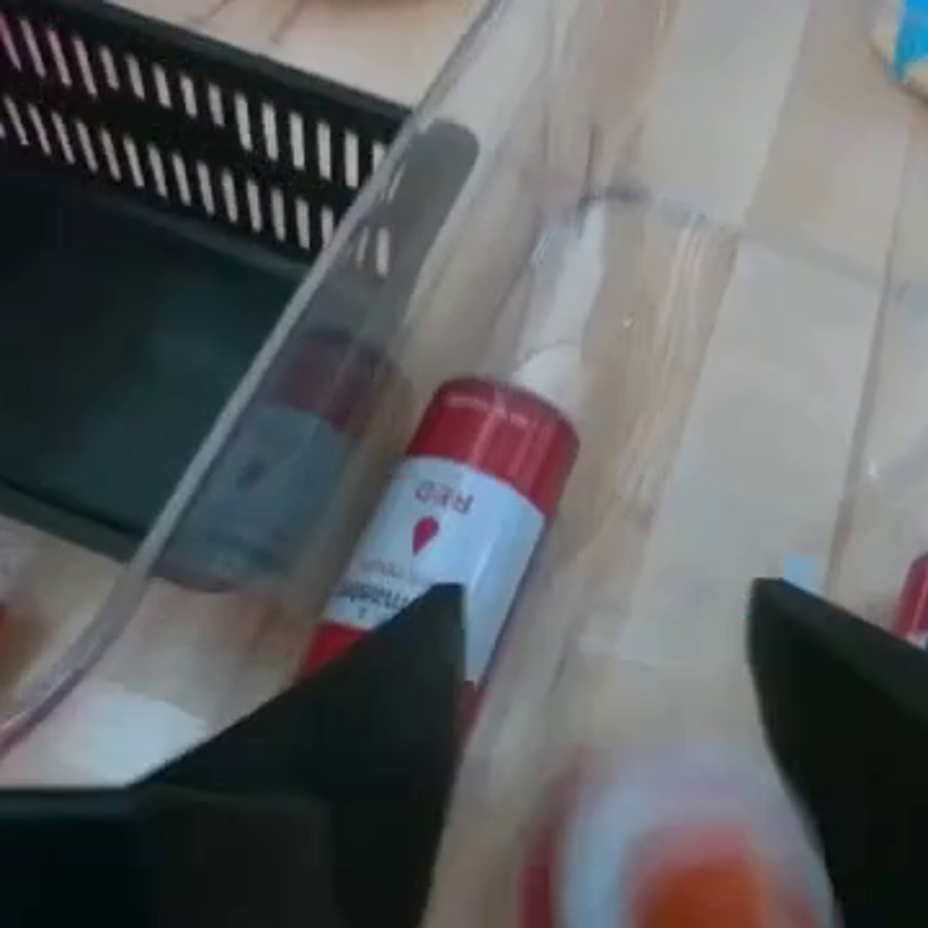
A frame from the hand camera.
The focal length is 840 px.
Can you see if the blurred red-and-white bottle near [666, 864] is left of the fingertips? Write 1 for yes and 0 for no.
0
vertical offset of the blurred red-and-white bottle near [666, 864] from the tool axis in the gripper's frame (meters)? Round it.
0.08m down
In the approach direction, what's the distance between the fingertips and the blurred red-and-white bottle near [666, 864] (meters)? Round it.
0.04m
